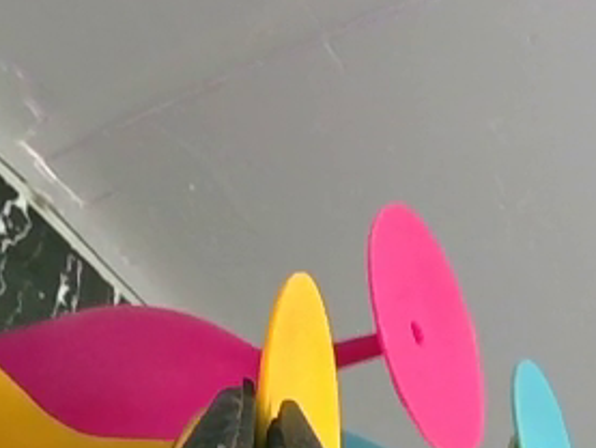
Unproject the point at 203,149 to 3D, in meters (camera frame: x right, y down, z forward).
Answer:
(-0.064, -0.049, 0.578)

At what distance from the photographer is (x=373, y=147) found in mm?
559

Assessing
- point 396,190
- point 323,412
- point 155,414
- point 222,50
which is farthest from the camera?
point 396,190

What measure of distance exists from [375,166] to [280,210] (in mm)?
79

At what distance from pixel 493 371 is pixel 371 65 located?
1.013ft

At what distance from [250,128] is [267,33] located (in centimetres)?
7.1

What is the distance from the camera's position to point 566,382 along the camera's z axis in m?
0.697

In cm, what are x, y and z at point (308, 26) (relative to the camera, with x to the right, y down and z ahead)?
(0.6, -11.3, 50.3)

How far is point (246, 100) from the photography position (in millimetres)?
545

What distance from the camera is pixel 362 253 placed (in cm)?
62.5

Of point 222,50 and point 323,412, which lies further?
point 222,50

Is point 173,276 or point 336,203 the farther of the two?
point 173,276

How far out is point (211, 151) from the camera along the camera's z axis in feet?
1.898

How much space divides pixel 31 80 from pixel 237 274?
0.211 m

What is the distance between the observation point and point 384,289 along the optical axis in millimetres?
222

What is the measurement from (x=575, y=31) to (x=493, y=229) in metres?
0.156

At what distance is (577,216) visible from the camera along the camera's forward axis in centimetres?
57.5

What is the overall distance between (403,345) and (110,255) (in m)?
0.453

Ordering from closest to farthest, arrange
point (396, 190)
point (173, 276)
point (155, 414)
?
point (155, 414) < point (396, 190) < point (173, 276)

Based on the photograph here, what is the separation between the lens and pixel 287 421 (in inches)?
5.10

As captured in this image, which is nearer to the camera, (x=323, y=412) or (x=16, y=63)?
(x=323, y=412)

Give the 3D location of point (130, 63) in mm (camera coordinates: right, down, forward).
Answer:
(-105, -99, 537)

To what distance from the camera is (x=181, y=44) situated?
0.522 metres
